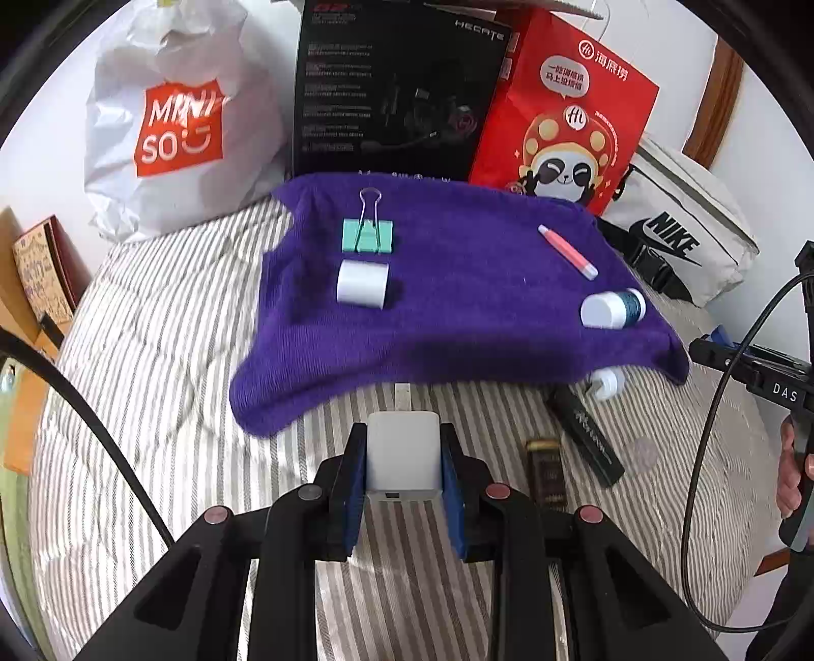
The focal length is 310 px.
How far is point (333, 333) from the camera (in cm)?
15.6
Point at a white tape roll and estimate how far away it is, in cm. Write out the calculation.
Position in the image: (362, 280)
Edge pixels: (337, 279), (385, 287)
Size in pixels = sqrt((385 - 337)^2 + (287 - 279)^2) = 49 px
Real size ≈ 3.2 cm
Distance from the camera = focal length * real size / size in pixels = 310 * 3.2 / 49 = 20.2 cm
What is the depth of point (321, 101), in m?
0.227
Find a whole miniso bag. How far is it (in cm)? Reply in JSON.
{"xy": [184, 129], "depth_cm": 15.3}
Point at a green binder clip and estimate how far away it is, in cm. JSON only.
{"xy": [362, 235], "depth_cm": 24.2}
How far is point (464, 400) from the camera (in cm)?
18.9
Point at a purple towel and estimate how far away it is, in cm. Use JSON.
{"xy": [482, 301], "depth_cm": 23.6}
